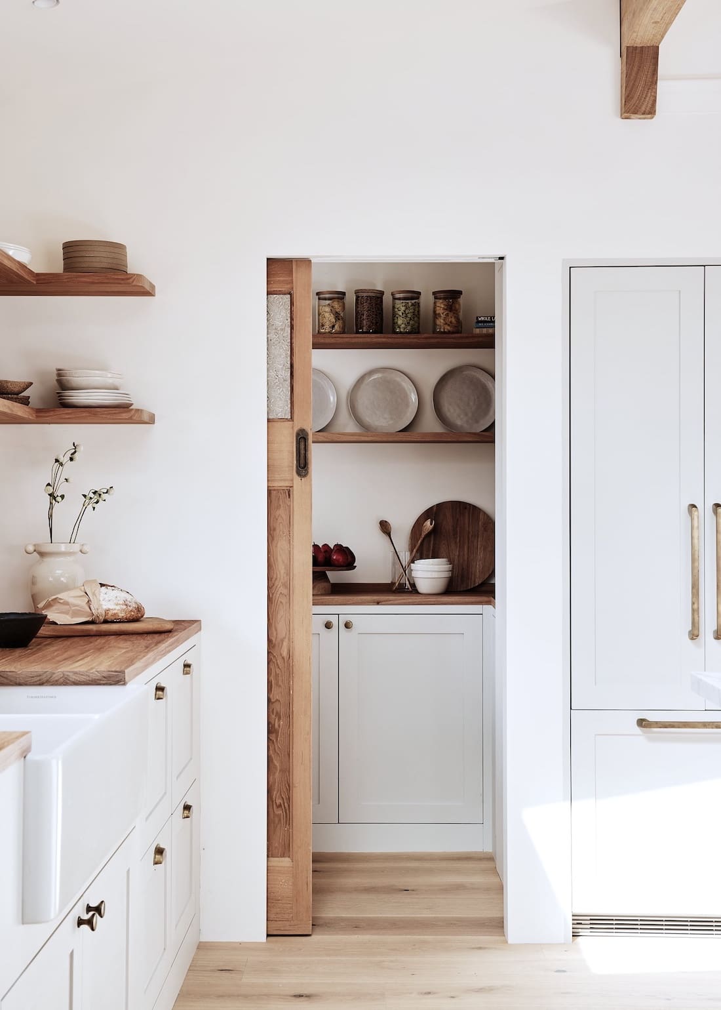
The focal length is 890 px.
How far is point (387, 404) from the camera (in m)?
3.805
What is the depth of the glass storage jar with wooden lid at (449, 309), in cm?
366.2
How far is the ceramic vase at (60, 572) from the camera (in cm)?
252.1
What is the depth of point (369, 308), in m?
3.652
